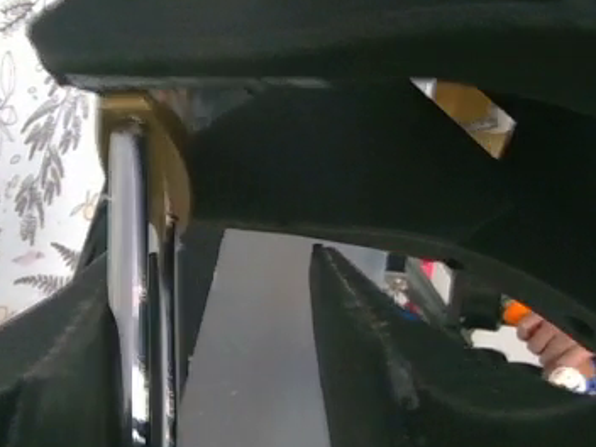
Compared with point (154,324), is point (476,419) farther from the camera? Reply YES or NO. NO
